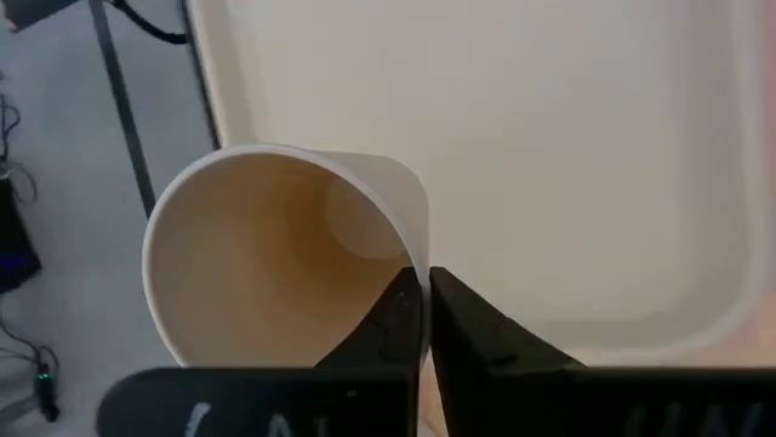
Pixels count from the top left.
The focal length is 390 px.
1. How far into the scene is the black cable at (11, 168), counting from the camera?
195.9 centimetres
